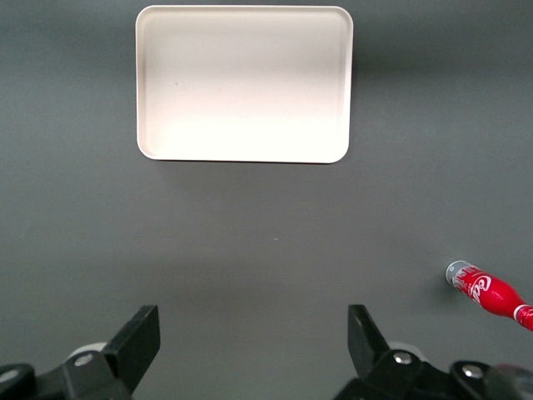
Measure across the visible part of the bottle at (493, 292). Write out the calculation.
Actual span ≈ 5.0 cm
Edge pixels: (485, 308), (500, 279)
Span in pixels = √((500 - 485)² + (308 - 279)²) = 33 px
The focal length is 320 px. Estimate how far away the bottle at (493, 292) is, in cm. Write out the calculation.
Distance from the camera = focal length · actual span / span in pixels = 320 · 5.0 / 33 = 48.5 cm
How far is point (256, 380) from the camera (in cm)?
61.8
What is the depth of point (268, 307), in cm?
60.4
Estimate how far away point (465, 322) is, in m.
0.593
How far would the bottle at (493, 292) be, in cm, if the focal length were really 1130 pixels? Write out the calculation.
Distance from the camera = focal length · actual span / span in pixels = 1130 · 5.0 / 33 = 171.2 cm
